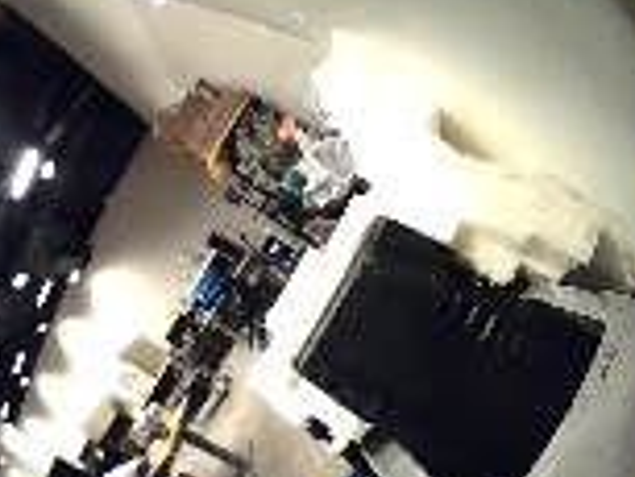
Is the separation between the surface at (x=242, y=474) and the camera under 10 ft?
(A) Yes
(B) No
Answer: (A)
Depth of the surface at (x=230, y=441) from the viewer?
(A) 8.8 ft
(B) 16.1 ft
Answer: (A)
What's the camera depth reading for the surface at (x=201, y=31)?
(A) 1.7 ft
(B) 2.8 ft
(C) 4.6 ft
Answer: (C)
